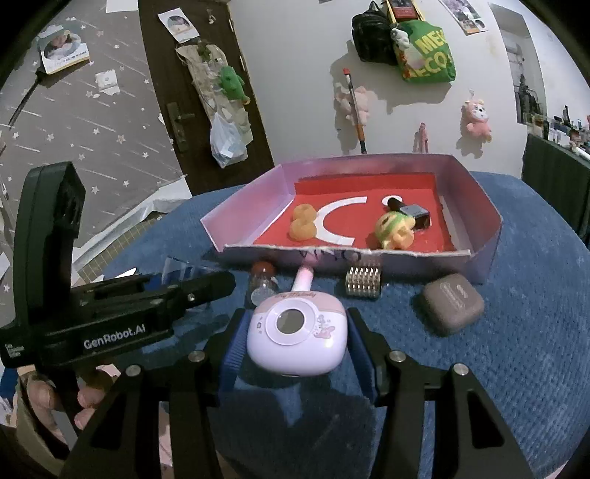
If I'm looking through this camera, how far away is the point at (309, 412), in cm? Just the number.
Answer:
12.4
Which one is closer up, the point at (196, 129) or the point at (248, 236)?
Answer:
point at (248, 236)
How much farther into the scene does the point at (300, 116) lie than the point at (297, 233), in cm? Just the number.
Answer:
100.4
